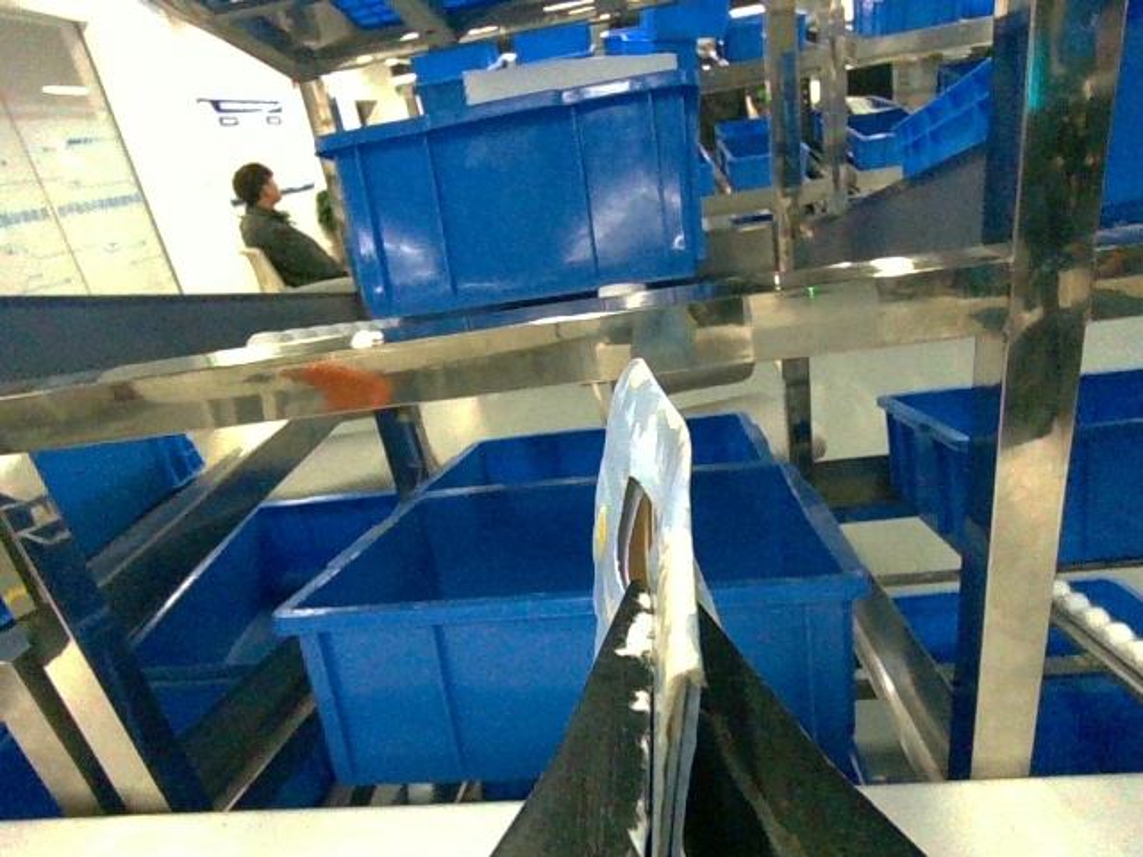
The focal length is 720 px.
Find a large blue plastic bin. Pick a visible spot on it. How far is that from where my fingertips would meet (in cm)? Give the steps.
Where the fingertips would meet: pixel (652, 604), depth ≈ 10.0 cm
Large blue plastic bin: pixel (490, 204), depth ≈ 65.0 cm
Forward = object depth - fingertip depth = 65.0 - 10.0 = 55.0 cm
Right of the fingertips ≈ -10.0 cm
Down from the fingertips ≈ -23.9 cm
Total distance = sqrt(forward^2 + right^2 + down^2) = sqrt(55.0^2 + (-10.0)^2 + (-23.9)^2) = 60.8 cm
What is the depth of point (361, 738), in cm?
61.0
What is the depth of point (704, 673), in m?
0.076
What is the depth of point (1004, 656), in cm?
42.9
